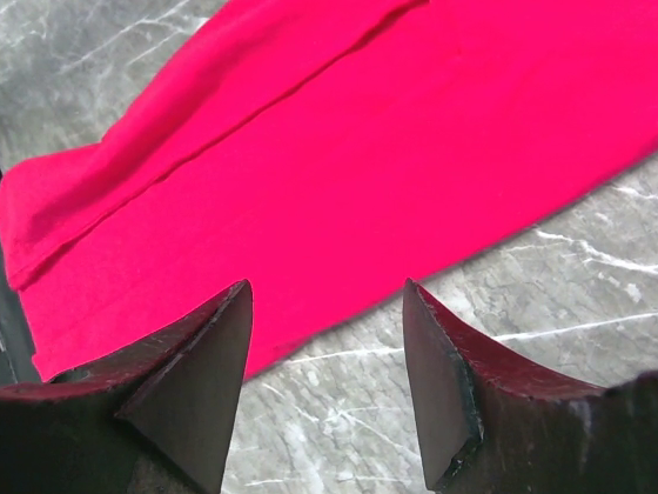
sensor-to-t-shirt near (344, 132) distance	284 mm.
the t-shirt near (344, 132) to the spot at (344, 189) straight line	36 mm.
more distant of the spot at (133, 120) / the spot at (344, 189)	The spot at (133, 120).
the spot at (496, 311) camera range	249 mm.
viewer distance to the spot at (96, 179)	374 mm.
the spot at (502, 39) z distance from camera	242 mm.
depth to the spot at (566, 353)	234 mm.
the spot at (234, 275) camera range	321 mm.
